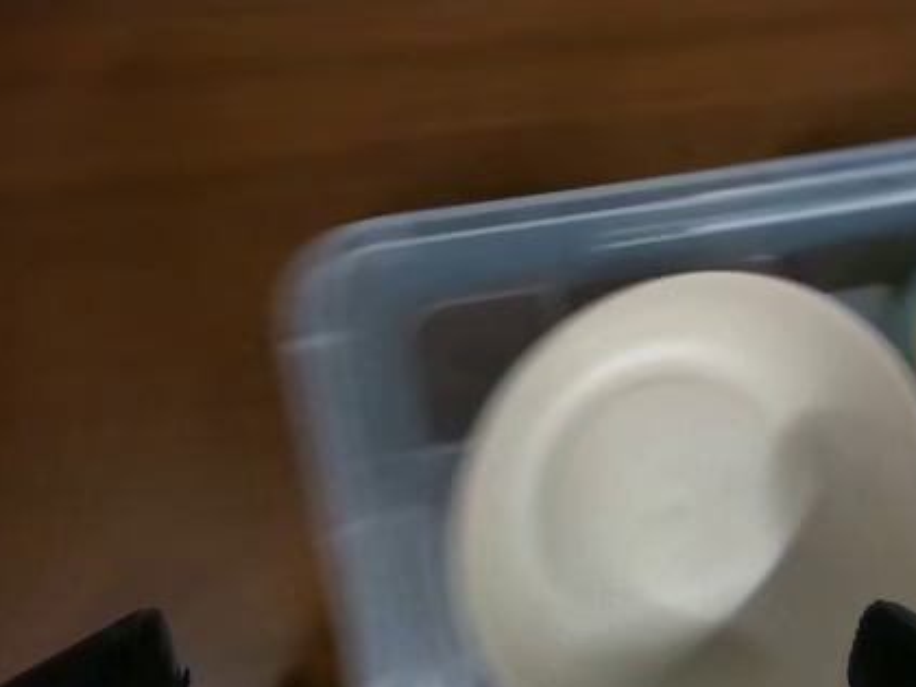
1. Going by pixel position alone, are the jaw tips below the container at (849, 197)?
yes
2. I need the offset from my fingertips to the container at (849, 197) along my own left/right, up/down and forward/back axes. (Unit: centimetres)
right 11 / up 3 / forward 18
